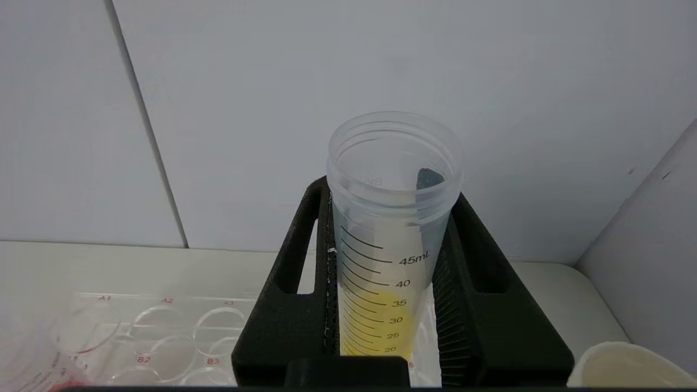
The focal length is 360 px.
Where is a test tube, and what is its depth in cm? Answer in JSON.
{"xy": [390, 215], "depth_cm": 9.1}
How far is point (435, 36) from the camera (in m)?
0.217
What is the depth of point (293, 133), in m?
0.258
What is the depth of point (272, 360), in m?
0.066
